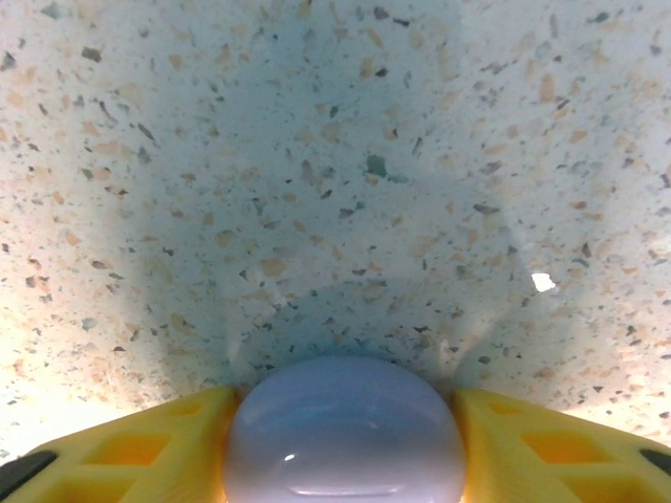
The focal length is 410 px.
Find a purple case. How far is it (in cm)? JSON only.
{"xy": [346, 430], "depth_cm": 7.0}
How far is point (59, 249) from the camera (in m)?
0.08
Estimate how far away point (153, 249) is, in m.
0.08
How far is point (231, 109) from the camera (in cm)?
6.7
